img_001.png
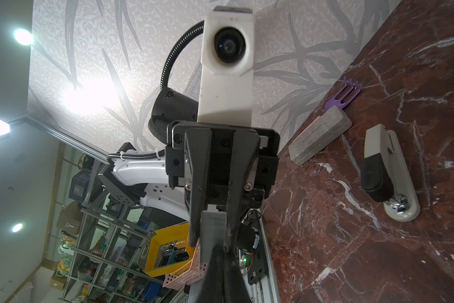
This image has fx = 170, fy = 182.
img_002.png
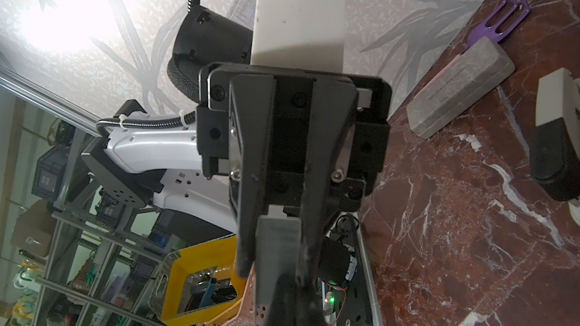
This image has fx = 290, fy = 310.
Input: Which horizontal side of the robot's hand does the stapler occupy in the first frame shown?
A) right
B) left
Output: A
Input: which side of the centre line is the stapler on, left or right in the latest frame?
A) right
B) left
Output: A
